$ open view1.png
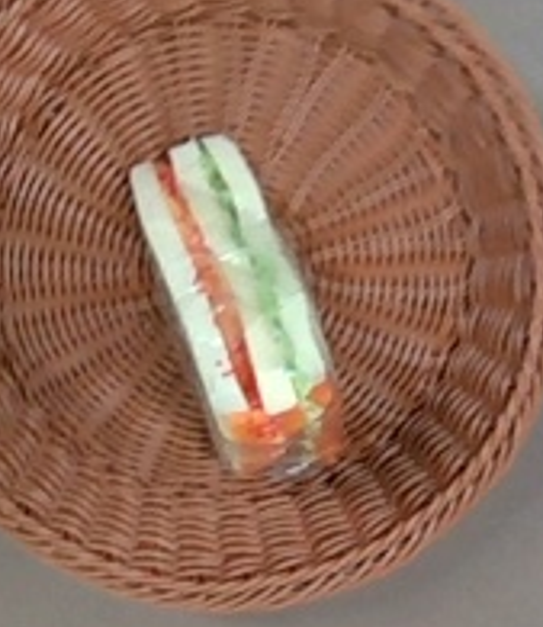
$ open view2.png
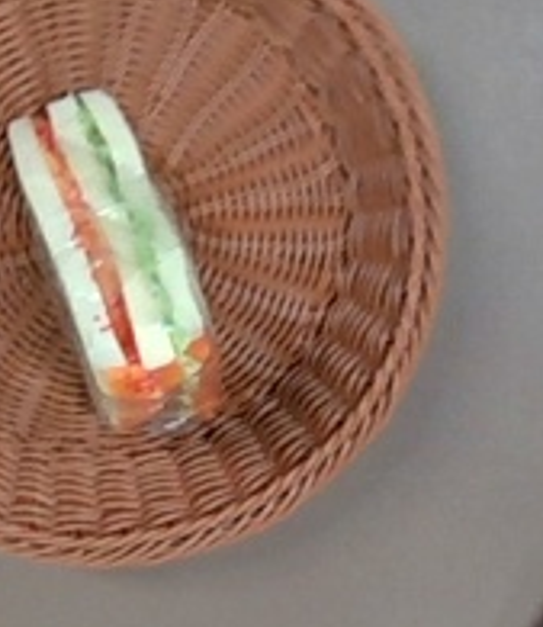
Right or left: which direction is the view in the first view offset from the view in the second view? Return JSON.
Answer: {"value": "left"}
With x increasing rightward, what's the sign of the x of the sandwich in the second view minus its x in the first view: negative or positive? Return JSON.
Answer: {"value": "negative"}
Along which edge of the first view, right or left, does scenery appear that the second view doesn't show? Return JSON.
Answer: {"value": "left"}
